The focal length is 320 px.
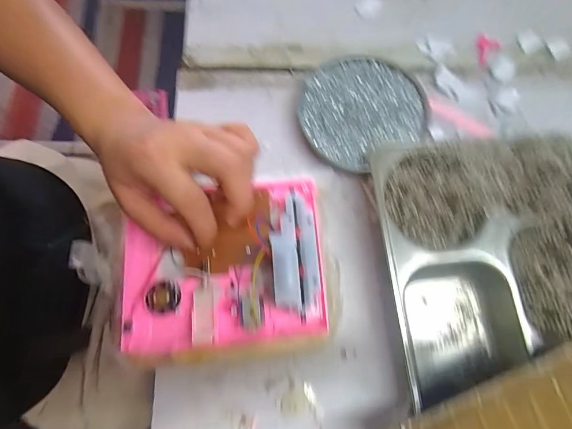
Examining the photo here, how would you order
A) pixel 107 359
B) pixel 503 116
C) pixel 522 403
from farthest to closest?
1. pixel 503 116
2. pixel 107 359
3. pixel 522 403

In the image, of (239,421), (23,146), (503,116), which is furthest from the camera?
(23,146)

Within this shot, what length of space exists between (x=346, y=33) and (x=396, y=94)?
111 millimetres

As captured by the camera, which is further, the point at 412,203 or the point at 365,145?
the point at 365,145

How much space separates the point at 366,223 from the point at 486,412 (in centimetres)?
18.0

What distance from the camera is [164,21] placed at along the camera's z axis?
123.5 cm

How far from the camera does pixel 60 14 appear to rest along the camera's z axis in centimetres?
29.0

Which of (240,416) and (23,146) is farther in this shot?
(23,146)

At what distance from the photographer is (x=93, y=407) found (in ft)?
1.09

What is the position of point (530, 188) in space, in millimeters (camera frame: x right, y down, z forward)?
(226, -24, 292)

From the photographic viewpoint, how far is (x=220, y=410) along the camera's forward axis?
0.907 ft

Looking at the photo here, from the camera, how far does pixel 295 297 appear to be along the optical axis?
242 millimetres

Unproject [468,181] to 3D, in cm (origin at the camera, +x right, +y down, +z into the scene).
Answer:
(16.2, -2.9, 28.1)

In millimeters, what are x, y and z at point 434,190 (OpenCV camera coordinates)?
(134, -22, 288)

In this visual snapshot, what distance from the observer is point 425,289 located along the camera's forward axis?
11.71 inches

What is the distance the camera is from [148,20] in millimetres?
1237

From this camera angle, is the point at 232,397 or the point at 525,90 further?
the point at 525,90

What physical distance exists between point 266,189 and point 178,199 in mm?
95

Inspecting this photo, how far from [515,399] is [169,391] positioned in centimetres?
26.8

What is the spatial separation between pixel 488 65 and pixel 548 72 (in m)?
0.08

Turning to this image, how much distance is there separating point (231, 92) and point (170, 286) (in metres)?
0.23

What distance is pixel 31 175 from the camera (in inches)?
14.32

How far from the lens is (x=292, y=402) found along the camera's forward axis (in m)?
0.28
